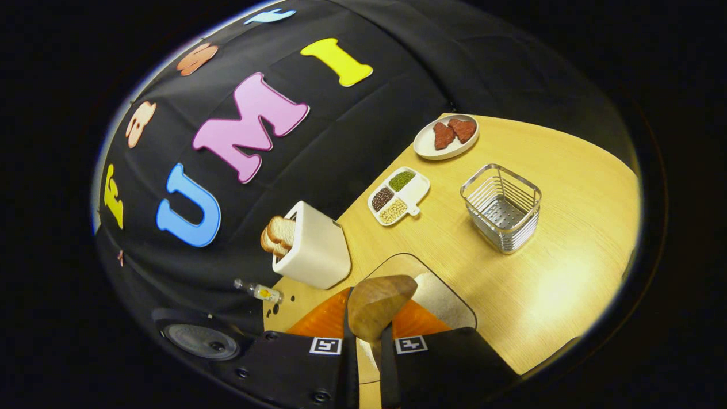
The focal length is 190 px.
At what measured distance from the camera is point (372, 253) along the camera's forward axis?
0.404m

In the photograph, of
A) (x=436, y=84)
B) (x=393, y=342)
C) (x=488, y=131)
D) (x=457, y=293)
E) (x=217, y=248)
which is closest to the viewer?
(x=393, y=342)

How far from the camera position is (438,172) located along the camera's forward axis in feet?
1.345

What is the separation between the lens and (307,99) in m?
0.499

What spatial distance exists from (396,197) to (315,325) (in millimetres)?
400

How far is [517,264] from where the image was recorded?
6.98 inches

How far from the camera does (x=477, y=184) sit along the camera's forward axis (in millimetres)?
310

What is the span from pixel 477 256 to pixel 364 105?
2.064 ft

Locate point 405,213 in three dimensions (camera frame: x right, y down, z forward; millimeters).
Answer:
(92, 21, 391)

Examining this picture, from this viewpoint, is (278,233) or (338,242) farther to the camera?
(338,242)

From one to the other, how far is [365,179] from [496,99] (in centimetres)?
75.3

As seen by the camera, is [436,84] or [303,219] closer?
[303,219]

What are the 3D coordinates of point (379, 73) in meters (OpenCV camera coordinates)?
(0.062, -0.592, 0.552)

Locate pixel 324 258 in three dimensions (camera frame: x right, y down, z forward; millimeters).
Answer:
(-83, 128, 362)

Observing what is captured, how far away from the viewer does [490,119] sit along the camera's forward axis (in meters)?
0.369

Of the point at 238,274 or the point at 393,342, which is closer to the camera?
the point at 393,342

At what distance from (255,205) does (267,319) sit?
546 millimetres

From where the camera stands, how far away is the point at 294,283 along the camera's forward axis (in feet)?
1.836

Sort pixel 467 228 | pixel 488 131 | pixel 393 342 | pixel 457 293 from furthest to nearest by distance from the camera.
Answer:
pixel 488 131
pixel 467 228
pixel 457 293
pixel 393 342

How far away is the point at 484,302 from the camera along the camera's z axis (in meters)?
0.179

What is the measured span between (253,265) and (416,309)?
0.740 metres

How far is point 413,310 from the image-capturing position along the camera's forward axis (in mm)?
93

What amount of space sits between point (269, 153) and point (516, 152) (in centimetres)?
67.6
